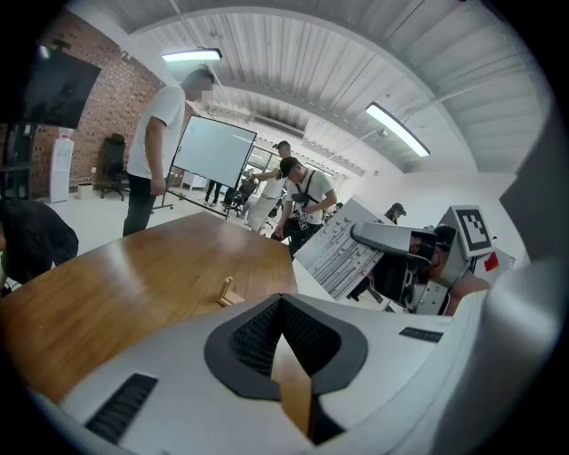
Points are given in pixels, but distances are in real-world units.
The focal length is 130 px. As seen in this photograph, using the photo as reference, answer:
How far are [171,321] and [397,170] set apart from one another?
409.2cm

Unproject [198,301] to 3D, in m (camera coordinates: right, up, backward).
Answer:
(-0.188, -0.178, -0.250)

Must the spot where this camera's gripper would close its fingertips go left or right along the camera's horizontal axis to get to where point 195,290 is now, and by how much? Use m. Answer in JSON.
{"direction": "left", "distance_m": 0.219}

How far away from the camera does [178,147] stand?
166.6cm

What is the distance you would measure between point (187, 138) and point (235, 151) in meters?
0.88

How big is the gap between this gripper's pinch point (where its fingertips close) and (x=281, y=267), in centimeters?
46.3

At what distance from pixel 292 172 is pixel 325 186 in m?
0.32

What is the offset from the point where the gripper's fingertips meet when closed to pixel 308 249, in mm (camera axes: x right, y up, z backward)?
(29, 18, -67)

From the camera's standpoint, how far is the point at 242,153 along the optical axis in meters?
1.77

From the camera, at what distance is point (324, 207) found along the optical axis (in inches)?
43.38

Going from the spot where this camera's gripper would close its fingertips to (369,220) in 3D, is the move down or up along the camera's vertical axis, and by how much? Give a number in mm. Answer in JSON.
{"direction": "up", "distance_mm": 57}

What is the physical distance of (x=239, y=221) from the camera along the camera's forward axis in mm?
3046

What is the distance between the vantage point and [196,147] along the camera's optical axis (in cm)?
169.6

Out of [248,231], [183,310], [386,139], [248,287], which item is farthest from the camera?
[386,139]

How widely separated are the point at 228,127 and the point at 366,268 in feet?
7.59

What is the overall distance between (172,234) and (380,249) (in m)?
0.60

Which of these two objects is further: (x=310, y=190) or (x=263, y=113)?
(x=263, y=113)

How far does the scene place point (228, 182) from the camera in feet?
6.12

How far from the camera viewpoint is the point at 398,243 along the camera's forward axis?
11.3 cm

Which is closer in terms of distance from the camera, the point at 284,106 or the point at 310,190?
the point at 310,190

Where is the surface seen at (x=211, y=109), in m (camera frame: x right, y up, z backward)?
(-2.115, 3.423, -3.022)

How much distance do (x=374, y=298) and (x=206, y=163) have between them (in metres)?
3.82

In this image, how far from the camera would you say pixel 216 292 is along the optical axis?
30.0cm

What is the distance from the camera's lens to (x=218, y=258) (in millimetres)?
434

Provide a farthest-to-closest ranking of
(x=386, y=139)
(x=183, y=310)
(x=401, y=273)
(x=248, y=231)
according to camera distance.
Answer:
(x=386, y=139) > (x=248, y=231) > (x=183, y=310) > (x=401, y=273)

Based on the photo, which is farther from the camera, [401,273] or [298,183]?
[298,183]

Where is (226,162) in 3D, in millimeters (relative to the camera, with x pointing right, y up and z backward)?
(-813, 902, -1790)
